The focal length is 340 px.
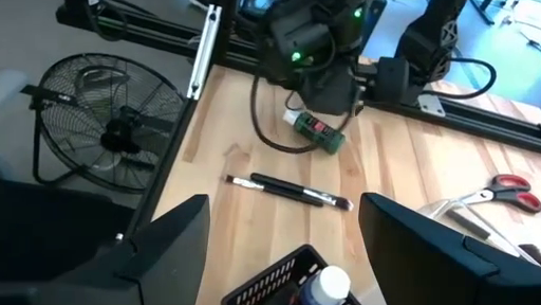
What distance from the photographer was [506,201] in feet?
1.856

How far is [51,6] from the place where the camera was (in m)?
2.029

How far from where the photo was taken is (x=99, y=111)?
3.596 ft

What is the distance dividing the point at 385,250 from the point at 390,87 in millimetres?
385

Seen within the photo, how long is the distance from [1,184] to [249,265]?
0.457 m

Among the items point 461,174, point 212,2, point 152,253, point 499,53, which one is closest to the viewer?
point 152,253

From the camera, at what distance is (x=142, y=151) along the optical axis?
115.4 cm

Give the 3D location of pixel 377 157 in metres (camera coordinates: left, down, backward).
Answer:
(-0.172, 0.008, -0.560)

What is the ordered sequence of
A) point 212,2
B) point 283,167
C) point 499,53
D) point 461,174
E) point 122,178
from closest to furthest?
point 283,167 → point 212,2 → point 461,174 → point 122,178 → point 499,53

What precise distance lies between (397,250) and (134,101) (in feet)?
3.692

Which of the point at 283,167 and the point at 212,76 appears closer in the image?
the point at 283,167

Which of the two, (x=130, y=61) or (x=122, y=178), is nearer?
(x=130, y=61)

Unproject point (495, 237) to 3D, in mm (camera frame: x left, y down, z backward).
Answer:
(-322, 122, -498)

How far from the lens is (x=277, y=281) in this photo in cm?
34.9

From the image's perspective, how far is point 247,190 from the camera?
0.447 metres

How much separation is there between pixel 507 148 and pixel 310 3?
0.549 metres

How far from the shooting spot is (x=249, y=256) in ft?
1.264

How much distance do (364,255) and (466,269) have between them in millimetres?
387

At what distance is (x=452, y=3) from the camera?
0.496 meters

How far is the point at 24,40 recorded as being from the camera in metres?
1.762

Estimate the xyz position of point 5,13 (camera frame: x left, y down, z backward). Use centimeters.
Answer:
(148.4, -78.0, -188.0)

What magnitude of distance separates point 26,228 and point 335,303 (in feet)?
1.547

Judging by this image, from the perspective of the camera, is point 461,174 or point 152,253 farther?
point 461,174
